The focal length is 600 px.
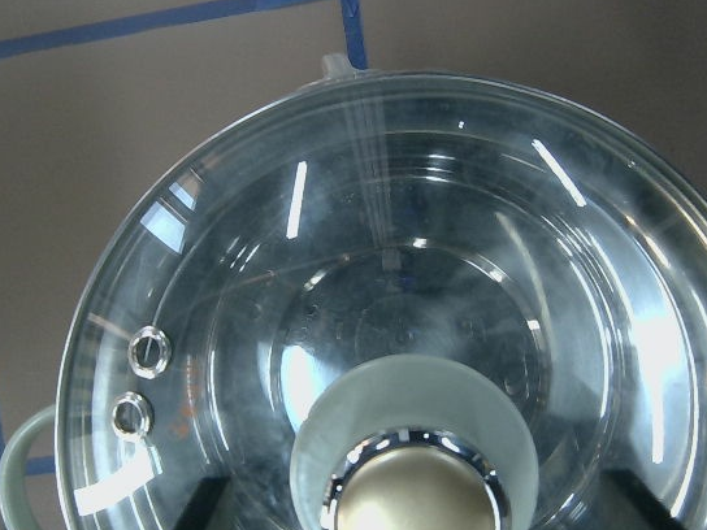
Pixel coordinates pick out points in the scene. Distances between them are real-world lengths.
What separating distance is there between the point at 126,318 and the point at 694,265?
0.19 metres

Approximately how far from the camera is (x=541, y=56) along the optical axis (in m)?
0.32

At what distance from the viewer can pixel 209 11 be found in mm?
334

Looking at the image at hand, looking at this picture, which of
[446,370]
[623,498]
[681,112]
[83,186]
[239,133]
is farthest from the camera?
[83,186]

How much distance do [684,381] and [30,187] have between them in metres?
0.34

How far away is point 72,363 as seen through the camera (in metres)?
0.21

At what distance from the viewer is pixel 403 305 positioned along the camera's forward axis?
0.25m

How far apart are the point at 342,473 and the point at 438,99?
0.398ft

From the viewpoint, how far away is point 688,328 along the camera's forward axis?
0.20m

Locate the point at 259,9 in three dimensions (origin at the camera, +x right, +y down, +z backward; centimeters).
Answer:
(-5.2, -14.1, -33.1)

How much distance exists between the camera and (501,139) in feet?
0.66

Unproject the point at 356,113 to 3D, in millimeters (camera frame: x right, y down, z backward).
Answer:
(1, -51, -202)

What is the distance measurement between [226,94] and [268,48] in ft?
0.11

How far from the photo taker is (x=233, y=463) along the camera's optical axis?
234mm

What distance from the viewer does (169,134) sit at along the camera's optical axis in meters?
0.34

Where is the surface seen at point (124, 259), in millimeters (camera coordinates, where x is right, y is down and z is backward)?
(-78, -2, -206)

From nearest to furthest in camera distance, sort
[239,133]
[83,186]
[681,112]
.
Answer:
[239,133] < [681,112] < [83,186]

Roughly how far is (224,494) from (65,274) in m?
0.26

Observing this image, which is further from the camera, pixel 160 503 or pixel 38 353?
pixel 38 353

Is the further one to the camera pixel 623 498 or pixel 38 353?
pixel 38 353

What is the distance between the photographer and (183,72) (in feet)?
1.10

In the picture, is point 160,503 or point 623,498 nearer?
point 623,498

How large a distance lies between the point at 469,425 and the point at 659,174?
10.3cm
